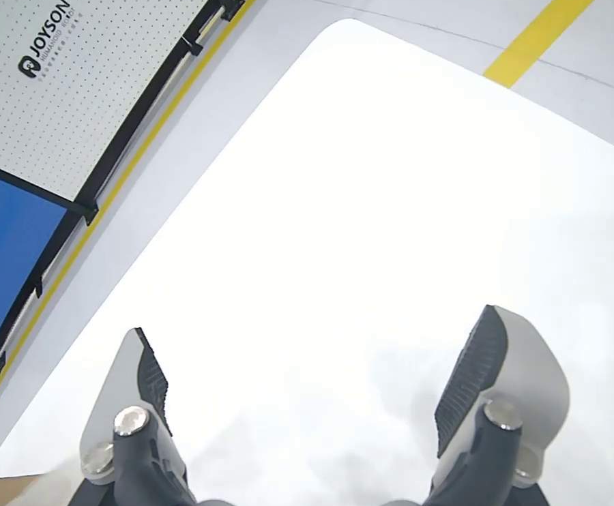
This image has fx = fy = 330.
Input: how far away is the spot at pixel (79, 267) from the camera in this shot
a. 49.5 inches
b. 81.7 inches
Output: b
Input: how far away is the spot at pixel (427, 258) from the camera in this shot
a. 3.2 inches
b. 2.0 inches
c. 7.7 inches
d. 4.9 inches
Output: c
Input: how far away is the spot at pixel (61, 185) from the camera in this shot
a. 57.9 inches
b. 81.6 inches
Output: b
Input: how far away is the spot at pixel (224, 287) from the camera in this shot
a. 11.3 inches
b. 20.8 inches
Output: a
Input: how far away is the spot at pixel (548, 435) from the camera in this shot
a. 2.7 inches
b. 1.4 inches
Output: a
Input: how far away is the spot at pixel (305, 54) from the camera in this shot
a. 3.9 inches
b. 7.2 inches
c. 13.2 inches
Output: c
